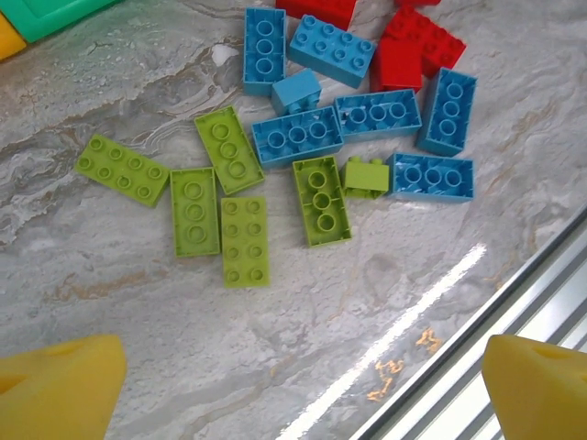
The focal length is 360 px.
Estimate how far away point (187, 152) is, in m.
0.279
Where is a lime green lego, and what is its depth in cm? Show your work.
Pixel: (106, 162)
Opposite edges: (84, 151), (163, 189)
Size in the image = sqrt((163 - 84)**2 + (189 - 151)**2) = 88 px
Actual size ~ 6.5 cm
Distance = focal length * actual size / size in the image = 360 * 6.5 / 88 = 26.6 cm
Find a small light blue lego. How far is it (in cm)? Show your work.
Pixel: (326, 49)
Opposite edges: (294, 35), (367, 67)
Size in the image = sqrt((367 - 294)**2 + (67 - 35)**2) = 80 px
Actual size ~ 6.2 cm
Distance = focal length * actual size / size in the image = 360 * 6.2 / 80 = 27.9 cm
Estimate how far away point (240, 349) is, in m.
0.260
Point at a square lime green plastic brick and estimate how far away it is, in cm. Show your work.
Pixel: (245, 245)
Opposite edges: (242, 197), (247, 286)
Size in the image = sqrt((247 - 242)**2 + (286 - 197)**2) = 89 px
Actual size ~ 6.3 cm
Distance = focal length * actual size / size in the image = 360 * 6.3 / 89 = 25.5 cm
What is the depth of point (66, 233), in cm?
26.1
